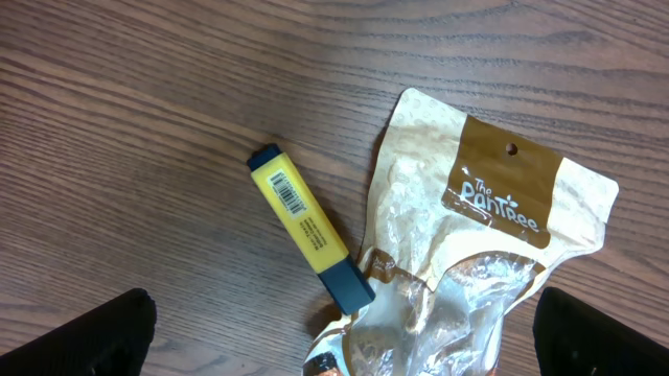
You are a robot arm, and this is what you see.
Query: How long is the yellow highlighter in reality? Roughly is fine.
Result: Approximately 12 centimetres.
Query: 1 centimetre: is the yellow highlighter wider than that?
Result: Yes
